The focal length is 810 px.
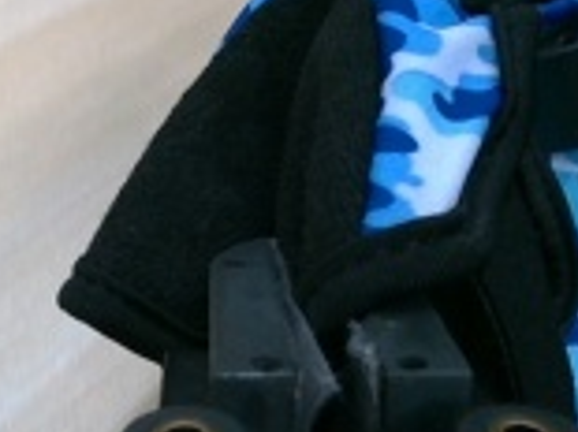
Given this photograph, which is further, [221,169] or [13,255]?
[13,255]

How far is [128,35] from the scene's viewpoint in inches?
9.31

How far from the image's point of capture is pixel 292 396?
0.249 feet

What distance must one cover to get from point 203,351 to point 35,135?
0.406ft

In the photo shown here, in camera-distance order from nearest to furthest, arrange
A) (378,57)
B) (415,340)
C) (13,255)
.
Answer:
1. (415,340)
2. (378,57)
3. (13,255)

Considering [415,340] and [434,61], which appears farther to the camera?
[434,61]

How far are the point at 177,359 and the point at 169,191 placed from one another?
23 millimetres

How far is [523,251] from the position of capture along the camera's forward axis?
0.330 ft

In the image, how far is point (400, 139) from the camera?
0.325 feet

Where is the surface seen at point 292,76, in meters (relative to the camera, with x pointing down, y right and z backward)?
(-0.019, 0.000, -0.112)

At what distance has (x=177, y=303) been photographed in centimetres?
9.8

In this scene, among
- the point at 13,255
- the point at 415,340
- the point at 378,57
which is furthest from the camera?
the point at 13,255

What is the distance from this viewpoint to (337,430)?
86 mm

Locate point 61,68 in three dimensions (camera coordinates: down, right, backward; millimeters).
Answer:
(-40, -62, -219)

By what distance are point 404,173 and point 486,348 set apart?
0.075 ft

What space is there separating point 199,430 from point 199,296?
0.102ft

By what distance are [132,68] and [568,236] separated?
0.15 meters

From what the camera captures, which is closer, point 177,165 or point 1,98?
point 177,165

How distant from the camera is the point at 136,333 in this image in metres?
0.10

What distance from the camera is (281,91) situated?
111 millimetres

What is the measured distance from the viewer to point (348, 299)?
0.295ft

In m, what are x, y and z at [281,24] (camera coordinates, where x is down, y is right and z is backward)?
(-0.027, -0.001, -0.114)

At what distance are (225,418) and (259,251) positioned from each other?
0.110ft
